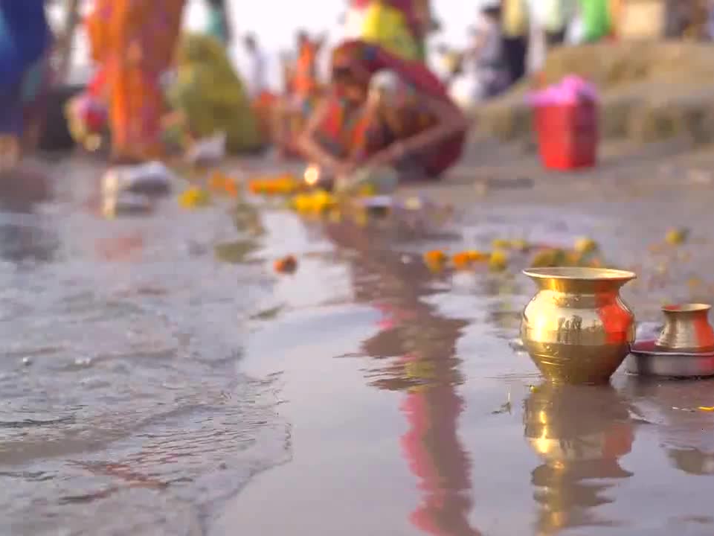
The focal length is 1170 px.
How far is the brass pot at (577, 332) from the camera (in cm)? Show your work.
Opposite edges: (577, 267), (577, 383)
Physical size ≈ 25.5 cm
Size in pixels = 383 − 267 = 116 px
Depth = focal length × physical size / size in pixels = 1170 × 25.5 / 116 = 257.2 cm
